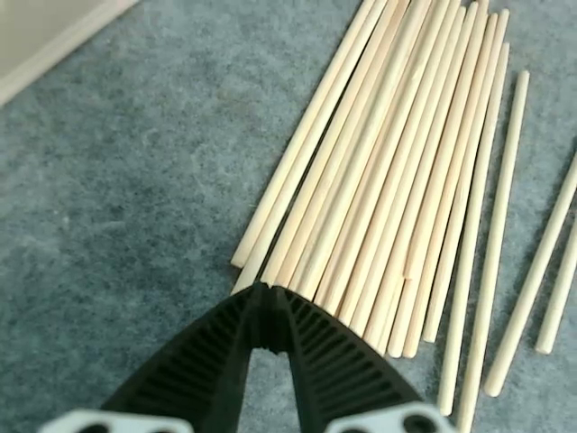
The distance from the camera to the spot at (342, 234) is 0.18 metres.
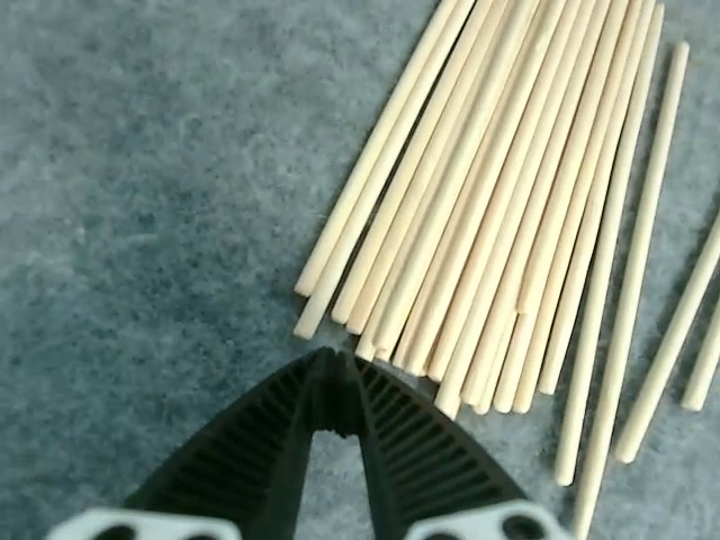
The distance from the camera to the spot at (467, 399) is 0.16 metres.
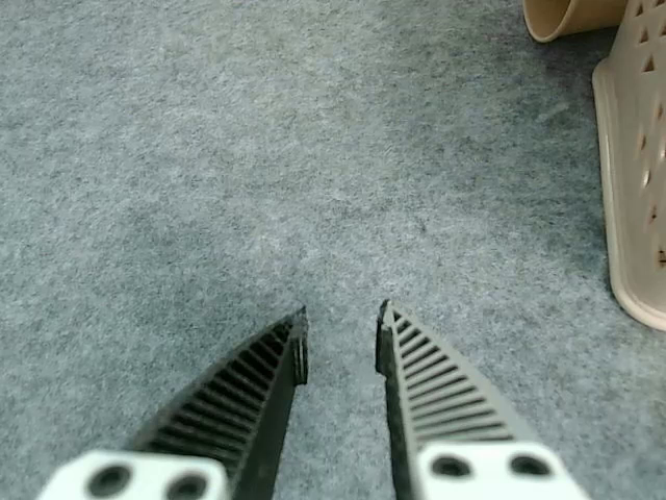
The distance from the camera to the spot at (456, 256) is 0.19 metres.
